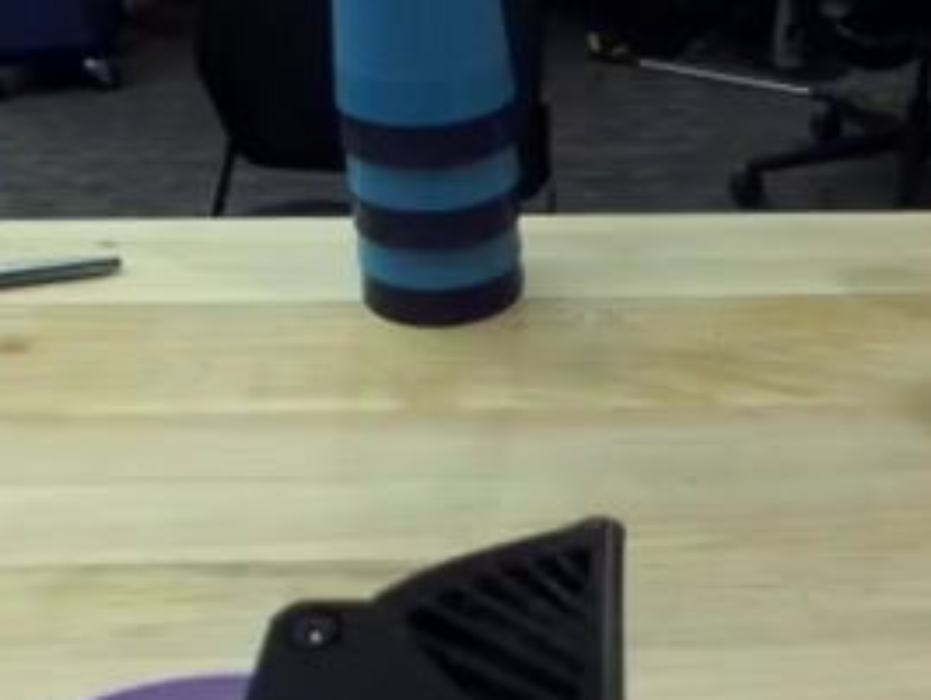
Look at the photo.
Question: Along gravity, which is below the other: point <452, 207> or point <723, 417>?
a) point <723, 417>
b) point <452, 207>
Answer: a

